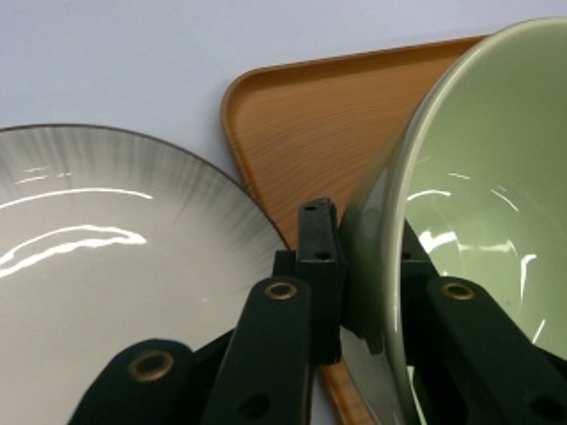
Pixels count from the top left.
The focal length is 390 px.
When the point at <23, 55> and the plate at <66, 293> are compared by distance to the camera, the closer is the plate at <66, 293>.
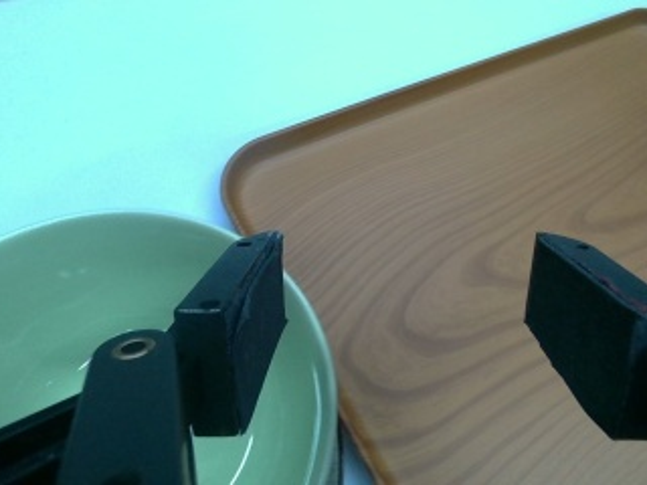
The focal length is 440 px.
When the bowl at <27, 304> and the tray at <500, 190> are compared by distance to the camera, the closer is the bowl.
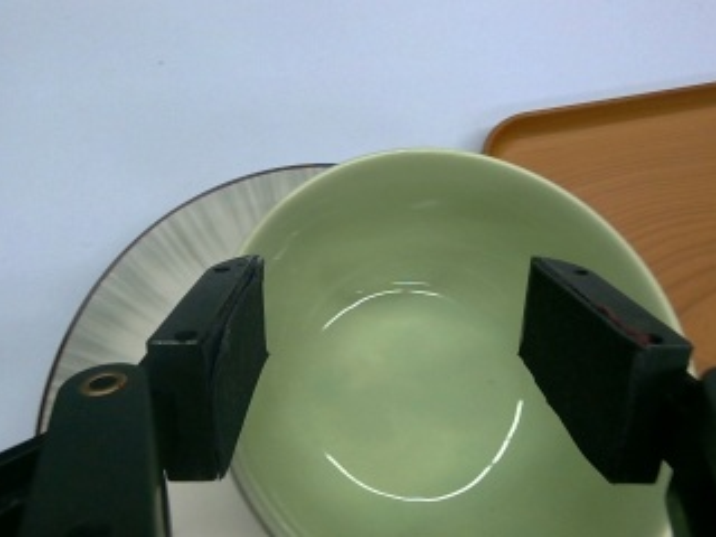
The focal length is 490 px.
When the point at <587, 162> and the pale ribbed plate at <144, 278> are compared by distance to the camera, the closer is the pale ribbed plate at <144, 278>.
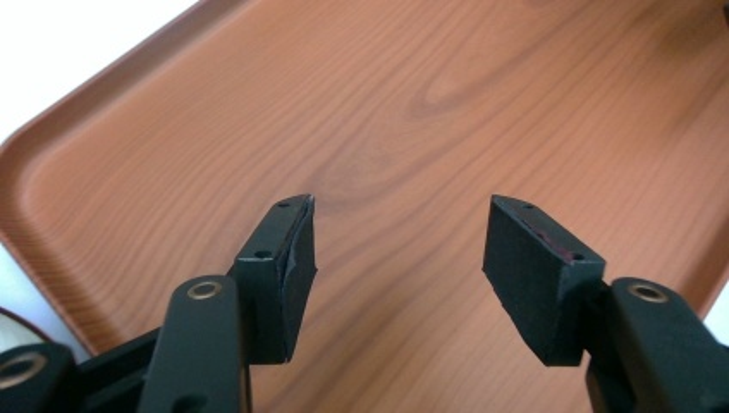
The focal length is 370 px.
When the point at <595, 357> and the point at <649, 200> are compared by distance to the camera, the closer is the point at <595, 357>.
